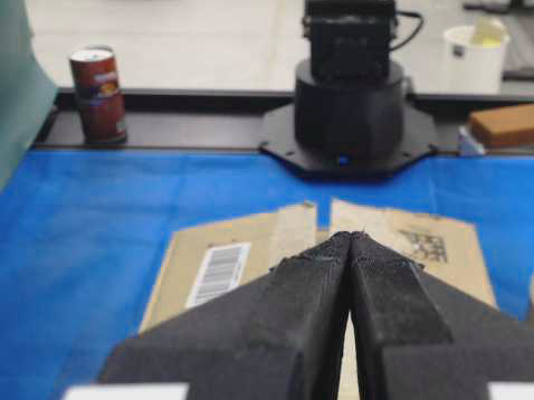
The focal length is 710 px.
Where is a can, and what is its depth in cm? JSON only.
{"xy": [98, 96], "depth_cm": 80.1}
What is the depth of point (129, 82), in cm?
282.3
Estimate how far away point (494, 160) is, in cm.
77.3
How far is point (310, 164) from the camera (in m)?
0.737
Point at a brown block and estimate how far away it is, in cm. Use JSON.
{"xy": [520, 125], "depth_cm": 80.3}
